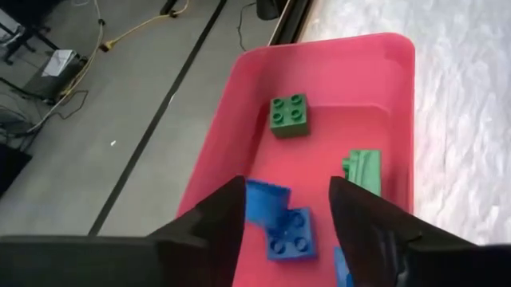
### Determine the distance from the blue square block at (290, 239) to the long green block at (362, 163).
7.0 centimeters

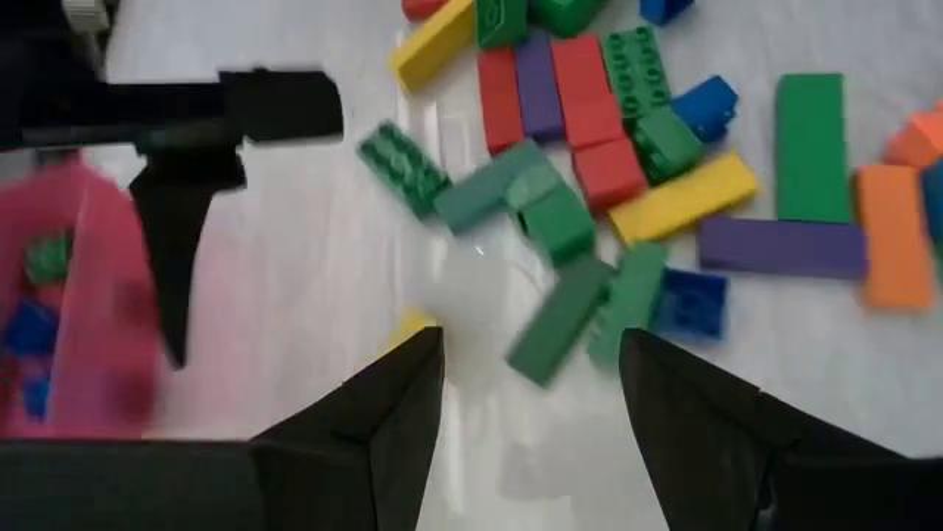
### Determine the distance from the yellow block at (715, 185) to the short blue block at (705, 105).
4.3 centimeters

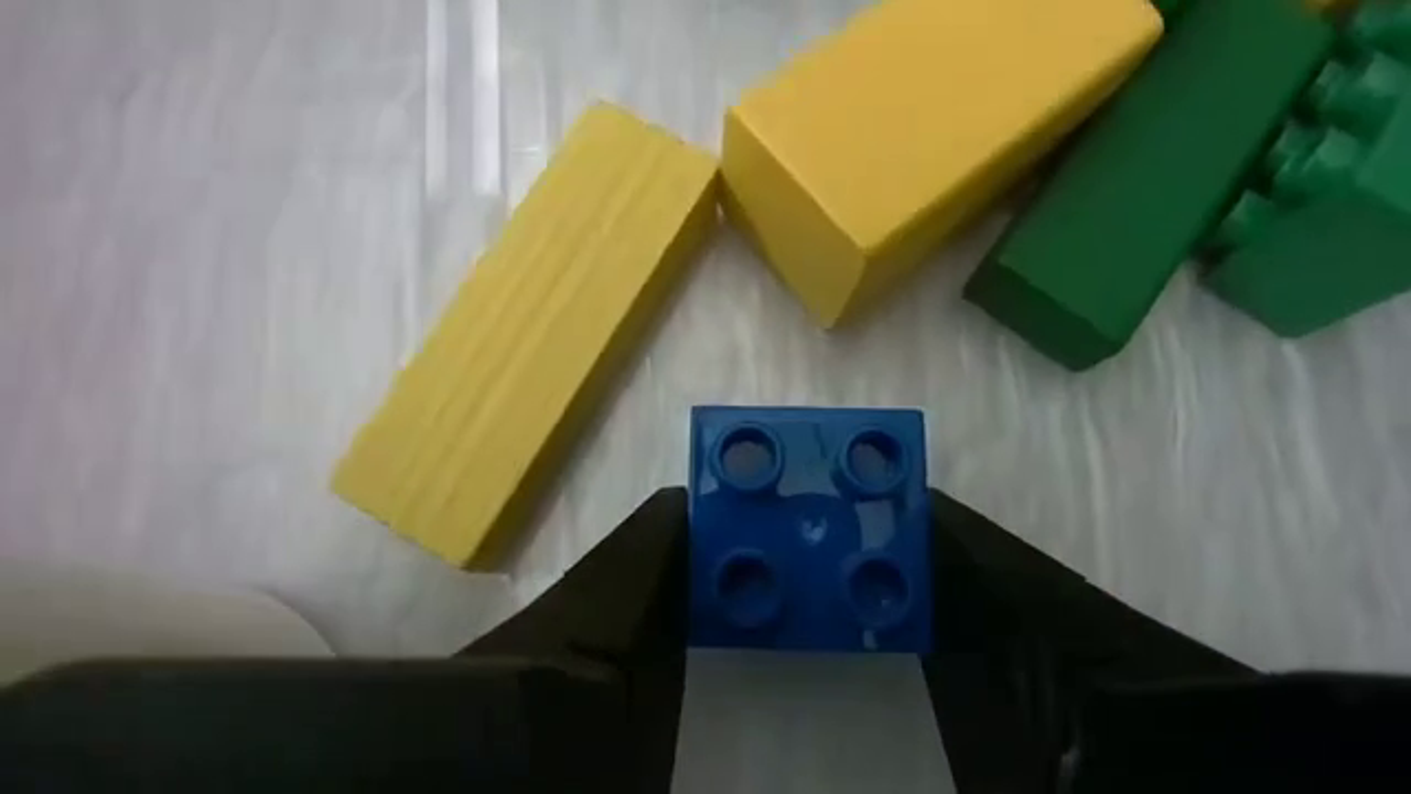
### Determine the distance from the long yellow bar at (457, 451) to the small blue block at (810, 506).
4.9 centimeters

